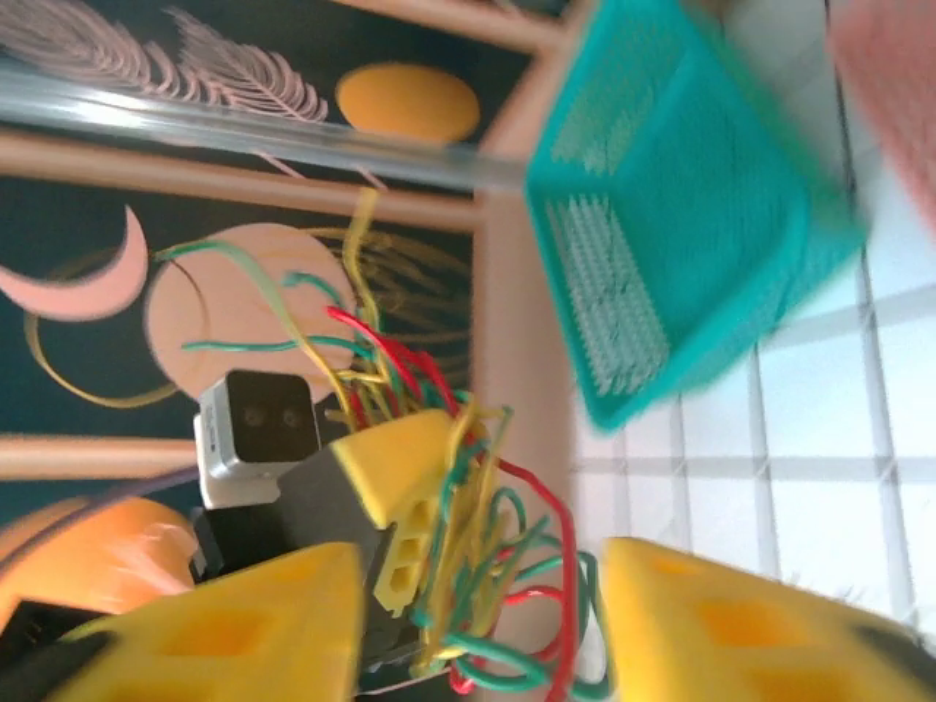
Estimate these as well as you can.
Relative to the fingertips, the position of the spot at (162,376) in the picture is higher.
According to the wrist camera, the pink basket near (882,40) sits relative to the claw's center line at 8.8cm up.
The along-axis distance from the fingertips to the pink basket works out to 29.8cm.
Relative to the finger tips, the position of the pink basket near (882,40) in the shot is higher.
